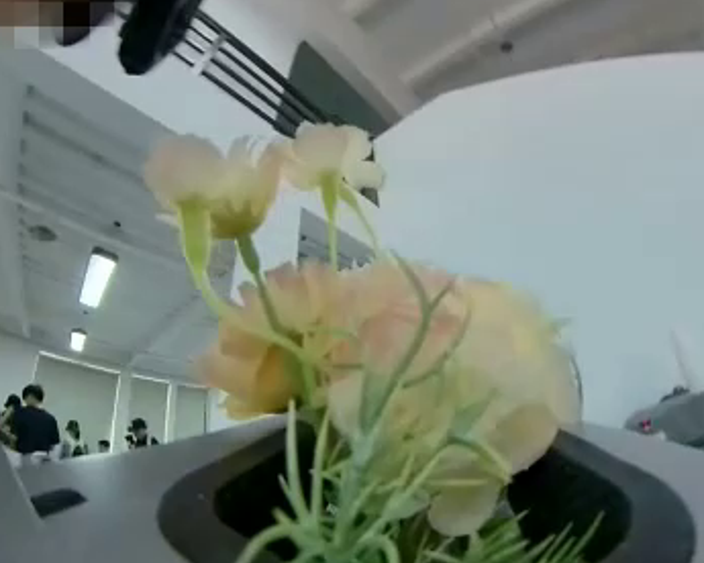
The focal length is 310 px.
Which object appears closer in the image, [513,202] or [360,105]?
[513,202]

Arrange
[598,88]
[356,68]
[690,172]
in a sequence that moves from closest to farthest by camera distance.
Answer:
1. [690,172]
2. [598,88]
3. [356,68]

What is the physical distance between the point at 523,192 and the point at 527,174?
0.132 metres

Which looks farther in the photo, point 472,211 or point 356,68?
point 356,68

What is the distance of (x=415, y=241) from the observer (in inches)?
81.07

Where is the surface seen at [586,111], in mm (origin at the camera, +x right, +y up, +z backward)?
(1408, 1056, -1382)

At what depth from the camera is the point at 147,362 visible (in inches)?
196.20

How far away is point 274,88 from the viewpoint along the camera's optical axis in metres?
2.242

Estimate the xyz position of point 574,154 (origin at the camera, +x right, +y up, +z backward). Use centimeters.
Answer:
(125.5, 73.4, -138.6)

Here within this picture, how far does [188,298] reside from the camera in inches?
127.89

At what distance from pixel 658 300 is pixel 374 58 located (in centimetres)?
487.9

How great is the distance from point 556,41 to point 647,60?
12.501ft

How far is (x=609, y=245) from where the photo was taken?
1155 mm

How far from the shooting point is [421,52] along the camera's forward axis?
4.293m

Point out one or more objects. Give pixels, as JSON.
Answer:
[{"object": "flowers", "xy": [374, 368]}]

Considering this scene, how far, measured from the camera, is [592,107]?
135.7 centimetres

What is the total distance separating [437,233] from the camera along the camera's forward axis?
76.35 inches

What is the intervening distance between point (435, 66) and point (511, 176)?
13.171ft
